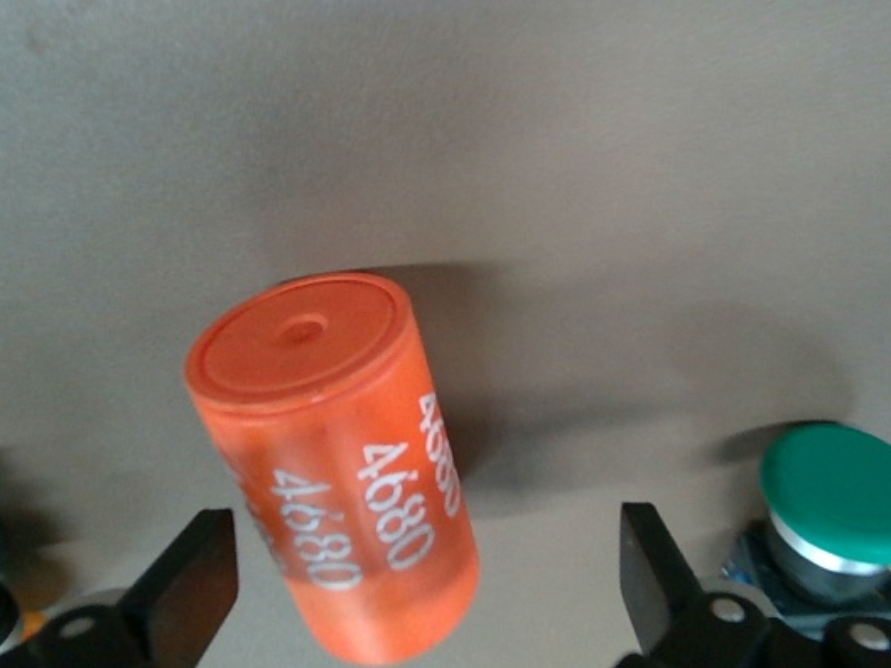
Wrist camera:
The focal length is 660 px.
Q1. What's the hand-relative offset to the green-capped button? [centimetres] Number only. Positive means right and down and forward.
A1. [9.7, -1.3, -1.3]

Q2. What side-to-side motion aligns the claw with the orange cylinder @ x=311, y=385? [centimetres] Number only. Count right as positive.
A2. -1.8

